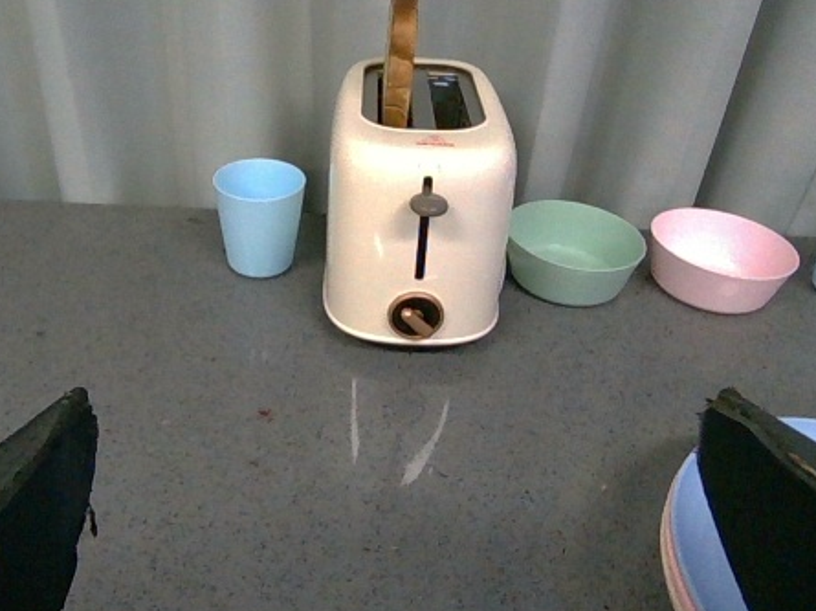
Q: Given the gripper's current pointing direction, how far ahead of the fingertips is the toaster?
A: ~35.9 centimeters
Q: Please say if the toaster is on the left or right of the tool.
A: right
